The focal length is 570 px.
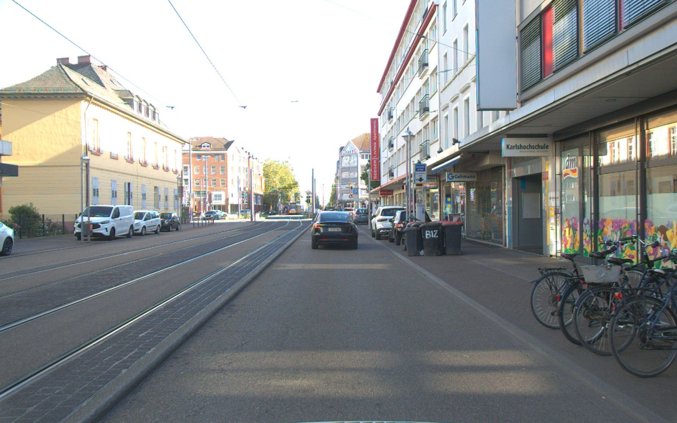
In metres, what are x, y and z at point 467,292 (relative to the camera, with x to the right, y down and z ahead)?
(2.38, 1.43, 10.55)

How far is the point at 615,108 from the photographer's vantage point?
12505 mm

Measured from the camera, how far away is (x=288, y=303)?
9.44 meters

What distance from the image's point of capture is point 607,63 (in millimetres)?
9748

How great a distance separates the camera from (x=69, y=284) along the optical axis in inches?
454

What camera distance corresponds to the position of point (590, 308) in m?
6.16

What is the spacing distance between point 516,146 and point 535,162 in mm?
2015

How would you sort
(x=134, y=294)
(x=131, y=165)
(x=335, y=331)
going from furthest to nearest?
(x=131, y=165), (x=134, y=294), (x=335, y=331)

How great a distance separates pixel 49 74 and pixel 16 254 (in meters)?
20.9

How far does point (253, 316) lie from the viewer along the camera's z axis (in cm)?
828

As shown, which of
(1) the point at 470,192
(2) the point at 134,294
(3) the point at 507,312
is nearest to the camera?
(3) the point at 507,312

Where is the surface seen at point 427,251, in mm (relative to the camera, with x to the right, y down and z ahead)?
(2942, 1258, 18991)

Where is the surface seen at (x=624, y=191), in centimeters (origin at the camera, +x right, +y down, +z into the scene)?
(744, -50, 1483)

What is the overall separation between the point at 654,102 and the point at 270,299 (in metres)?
8.15

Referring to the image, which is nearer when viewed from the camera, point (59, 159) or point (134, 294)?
point (134, 294)

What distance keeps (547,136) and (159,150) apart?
45890 millimetres

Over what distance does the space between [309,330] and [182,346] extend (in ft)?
5.46

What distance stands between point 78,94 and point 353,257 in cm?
2811

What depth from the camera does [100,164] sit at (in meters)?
41.5

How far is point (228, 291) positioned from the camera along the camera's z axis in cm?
1025

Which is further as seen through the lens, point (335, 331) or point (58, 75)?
point (58, 75)

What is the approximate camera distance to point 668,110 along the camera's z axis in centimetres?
1104

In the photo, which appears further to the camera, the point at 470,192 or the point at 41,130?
the point at 41,130
